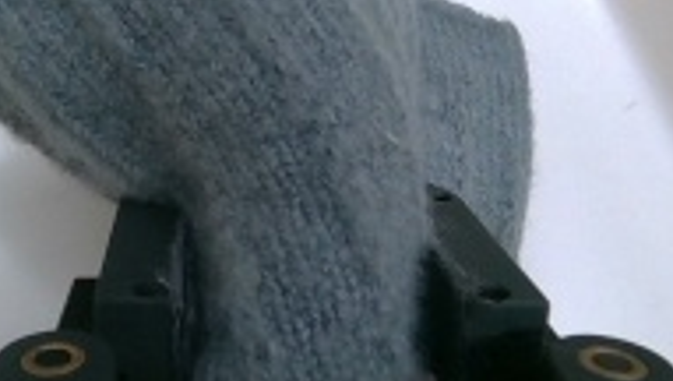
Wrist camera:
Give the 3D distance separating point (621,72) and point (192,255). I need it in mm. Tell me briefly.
The actual distance between point (621,72) and point (192,255) is close to 154 mm.
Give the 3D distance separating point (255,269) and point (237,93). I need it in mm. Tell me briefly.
The actual distance between point (255,269) and point (237,93) is close to 20 mm.
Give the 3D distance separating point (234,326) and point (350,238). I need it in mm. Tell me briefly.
The actual distance between point (234,326) and point (350,238) is close to 16 mm.
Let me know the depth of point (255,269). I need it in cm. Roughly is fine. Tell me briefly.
Point (255,269) lies at roughly 8 cm from the camera.
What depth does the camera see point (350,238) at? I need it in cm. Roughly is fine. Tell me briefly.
Looking through the camera, point (350,238) is about 9 cm away.
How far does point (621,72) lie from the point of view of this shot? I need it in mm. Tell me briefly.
Point (621,72) lies at roughly 208 mm from the camera.
